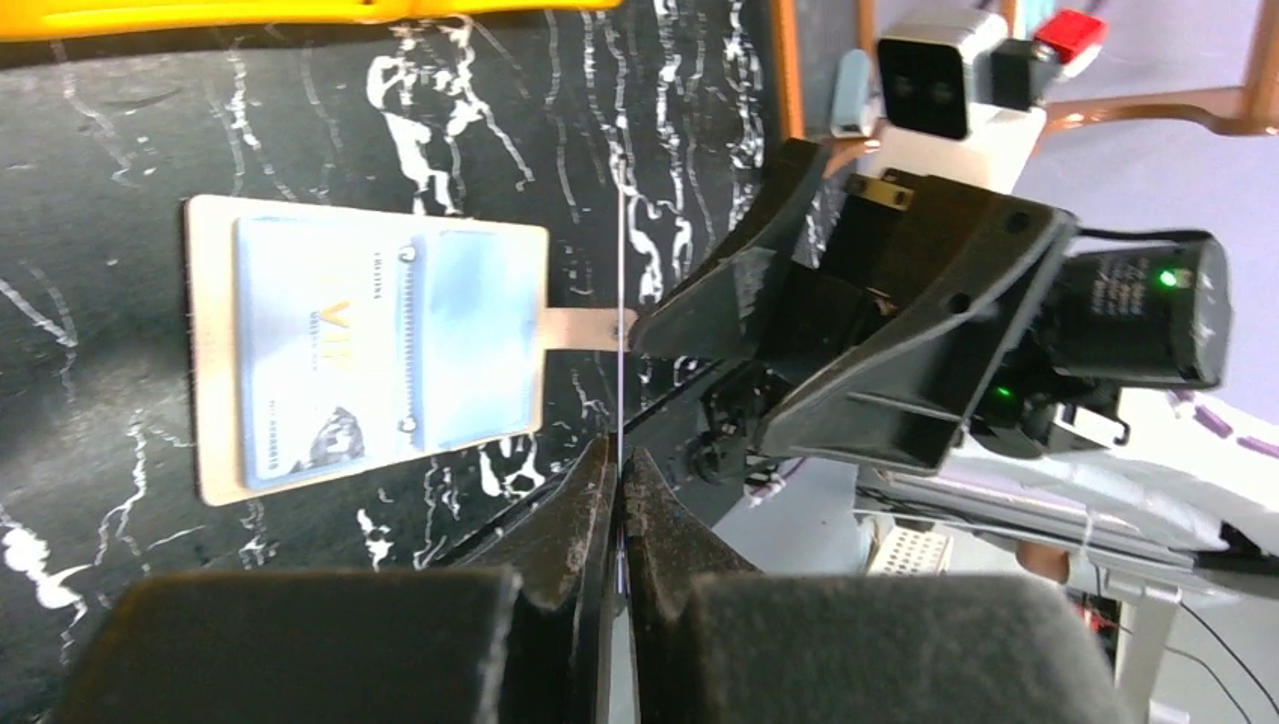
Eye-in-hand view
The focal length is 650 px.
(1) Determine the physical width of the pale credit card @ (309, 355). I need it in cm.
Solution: 6.6 centimeters
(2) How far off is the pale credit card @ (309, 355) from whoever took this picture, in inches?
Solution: 9.3 inches
